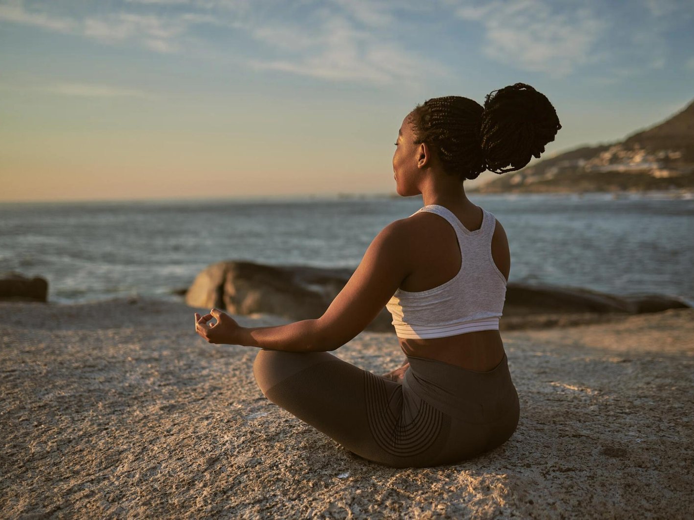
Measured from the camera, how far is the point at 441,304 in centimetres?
213

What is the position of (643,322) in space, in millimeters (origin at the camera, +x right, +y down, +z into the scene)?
(5041, 1067, 8544)

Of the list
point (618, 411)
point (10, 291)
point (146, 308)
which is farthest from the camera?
point (10, 291)

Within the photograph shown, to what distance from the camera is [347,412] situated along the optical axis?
7.49 feet

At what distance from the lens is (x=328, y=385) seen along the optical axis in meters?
2.29

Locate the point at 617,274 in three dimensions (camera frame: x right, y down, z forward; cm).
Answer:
(831, 46, 1548)

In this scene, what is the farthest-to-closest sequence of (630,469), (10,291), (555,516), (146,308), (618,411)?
(10,291) → (146,308) → (618,411) → (630,469) → (555,516)

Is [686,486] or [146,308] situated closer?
[686,486]

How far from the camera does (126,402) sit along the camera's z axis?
3618mm

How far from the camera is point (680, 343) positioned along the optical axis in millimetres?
6795

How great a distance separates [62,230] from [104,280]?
2970 centimetres

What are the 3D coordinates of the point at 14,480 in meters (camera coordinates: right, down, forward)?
(-1.65, 1.10, 2.55)

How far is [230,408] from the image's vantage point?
3.44 metres

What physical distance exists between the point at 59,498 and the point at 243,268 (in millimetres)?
7837

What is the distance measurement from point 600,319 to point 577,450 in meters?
7.28

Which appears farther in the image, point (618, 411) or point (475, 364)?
point (618, 411)

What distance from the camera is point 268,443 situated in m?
2.78

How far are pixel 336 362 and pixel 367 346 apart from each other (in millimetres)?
3430

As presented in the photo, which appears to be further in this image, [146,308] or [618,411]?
[146,308]

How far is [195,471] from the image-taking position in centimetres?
252

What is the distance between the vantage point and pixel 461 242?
213 centimetres

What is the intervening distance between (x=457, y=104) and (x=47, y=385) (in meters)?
3.62

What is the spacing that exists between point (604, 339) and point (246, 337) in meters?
6.67
